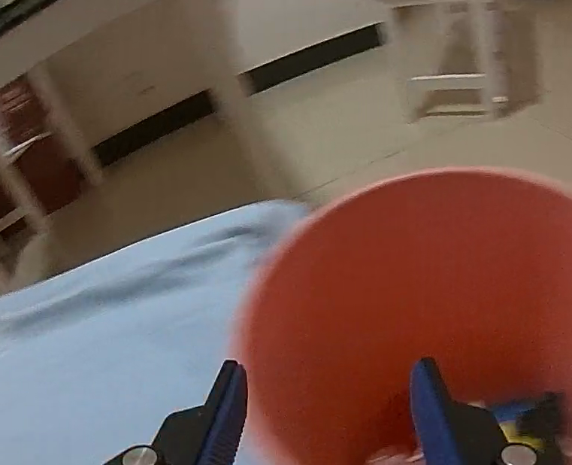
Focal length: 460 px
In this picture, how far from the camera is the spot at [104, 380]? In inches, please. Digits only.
11.4
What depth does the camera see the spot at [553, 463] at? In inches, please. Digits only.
2.6
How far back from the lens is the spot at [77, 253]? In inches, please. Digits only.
57.3
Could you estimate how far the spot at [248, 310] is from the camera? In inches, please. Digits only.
9.6
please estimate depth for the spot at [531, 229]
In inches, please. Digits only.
10.1
